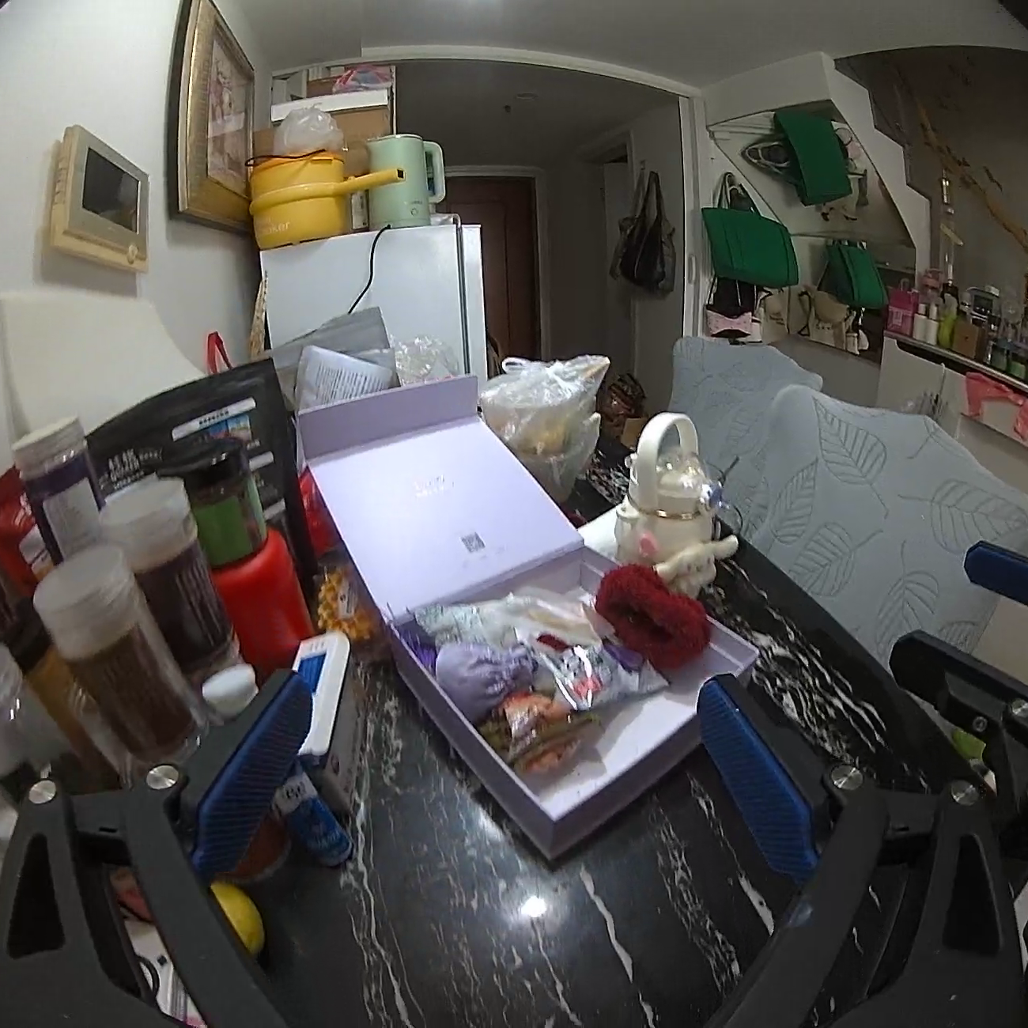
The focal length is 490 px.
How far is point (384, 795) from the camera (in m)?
0.315
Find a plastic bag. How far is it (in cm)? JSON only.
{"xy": [550, 412], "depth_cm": 59.8}
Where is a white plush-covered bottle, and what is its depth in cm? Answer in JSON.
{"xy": [669, 507], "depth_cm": 41.5}
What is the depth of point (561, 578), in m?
0.502
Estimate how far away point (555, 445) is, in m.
0.638
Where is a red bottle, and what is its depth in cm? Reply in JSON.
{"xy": [262, 594], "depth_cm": 32.0}
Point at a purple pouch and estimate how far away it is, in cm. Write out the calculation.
Location: (483, 673)
Edges: (446, 695), (510, 646)
Size in pixels = √((510 − 446)² + (695 − 646)²) = 81 px
True size ≈ 6.1 cm
Distance = focal length × true size / size in pixels = 490 × 6.1 / 81 = 36.9 cm
